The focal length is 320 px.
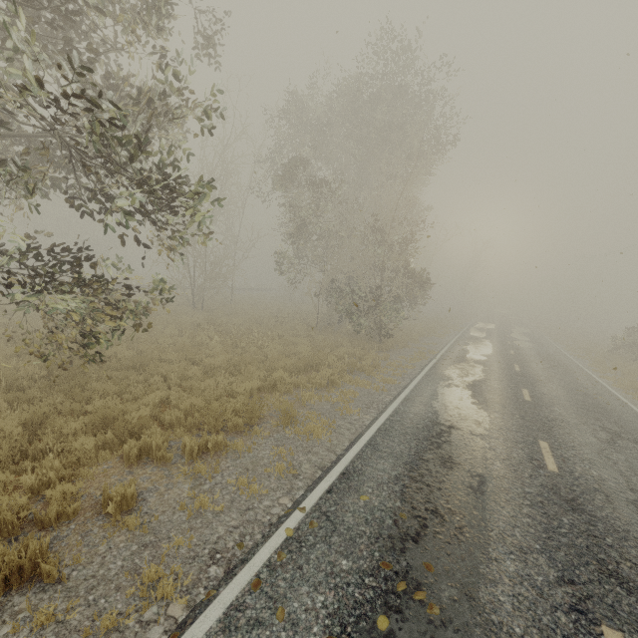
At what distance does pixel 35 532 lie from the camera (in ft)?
13.4

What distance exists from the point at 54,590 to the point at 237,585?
194 centimetres

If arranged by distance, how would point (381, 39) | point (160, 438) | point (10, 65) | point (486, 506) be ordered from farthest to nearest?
point (381, 39), point (10, 65), point (160, 438), point (486, 506)

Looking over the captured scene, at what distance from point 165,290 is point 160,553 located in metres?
6.45

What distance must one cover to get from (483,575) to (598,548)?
2041 millimetres

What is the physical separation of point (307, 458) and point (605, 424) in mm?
9334

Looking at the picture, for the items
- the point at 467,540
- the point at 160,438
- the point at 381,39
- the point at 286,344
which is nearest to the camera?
the point at 467,540

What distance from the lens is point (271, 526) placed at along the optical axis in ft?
14.9

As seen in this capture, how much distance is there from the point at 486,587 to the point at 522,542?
1.16 meters

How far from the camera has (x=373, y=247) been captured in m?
18.0

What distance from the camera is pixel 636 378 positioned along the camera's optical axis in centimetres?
1805

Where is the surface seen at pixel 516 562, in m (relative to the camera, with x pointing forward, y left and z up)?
(4.11, -2.55, -3.14)

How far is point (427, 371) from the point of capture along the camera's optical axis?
13.6 m

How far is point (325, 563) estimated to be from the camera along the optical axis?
12.7 feet

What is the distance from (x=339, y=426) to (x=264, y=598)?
471 centimetres

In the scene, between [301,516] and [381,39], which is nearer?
[301,516]

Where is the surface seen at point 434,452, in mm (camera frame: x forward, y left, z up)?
(6754, -2438, -2818)

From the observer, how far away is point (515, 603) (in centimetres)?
356

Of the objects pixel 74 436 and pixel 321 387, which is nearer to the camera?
pixel 74 436

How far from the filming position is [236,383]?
374 inches

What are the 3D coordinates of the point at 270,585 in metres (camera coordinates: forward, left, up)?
(3.54, 0.54, -2.96)

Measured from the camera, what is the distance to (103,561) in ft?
12.4

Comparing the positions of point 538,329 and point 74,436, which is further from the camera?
point 538,329
